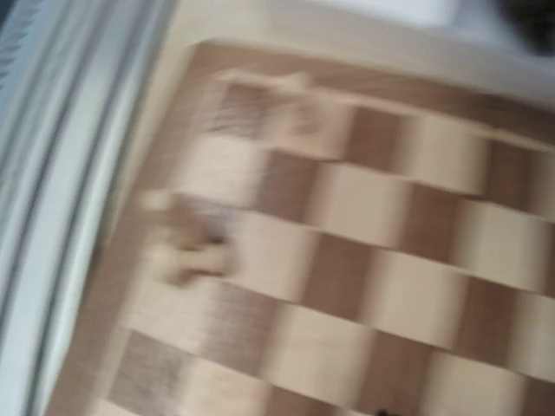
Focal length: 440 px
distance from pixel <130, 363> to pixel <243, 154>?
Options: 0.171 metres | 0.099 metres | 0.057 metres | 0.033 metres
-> 0.099 metres
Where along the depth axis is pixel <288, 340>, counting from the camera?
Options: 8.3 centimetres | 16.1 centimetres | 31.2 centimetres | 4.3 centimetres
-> 16.1 centimetres
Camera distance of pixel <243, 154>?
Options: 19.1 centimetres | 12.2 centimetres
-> 19.1 centimetres
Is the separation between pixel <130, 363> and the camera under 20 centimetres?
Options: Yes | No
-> Yes
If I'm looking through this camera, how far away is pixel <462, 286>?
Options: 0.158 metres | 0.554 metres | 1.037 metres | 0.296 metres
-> 0.158 metres
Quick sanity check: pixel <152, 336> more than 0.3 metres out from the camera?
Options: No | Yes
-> No
